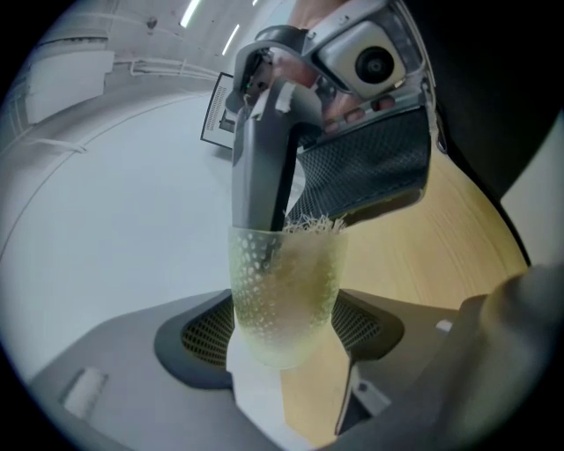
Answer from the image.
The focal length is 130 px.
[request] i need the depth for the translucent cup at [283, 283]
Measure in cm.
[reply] 5.8
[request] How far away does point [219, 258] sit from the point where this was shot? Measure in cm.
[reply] 46.3
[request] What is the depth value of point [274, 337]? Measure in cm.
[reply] 6.7
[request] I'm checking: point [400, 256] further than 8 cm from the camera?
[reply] yes
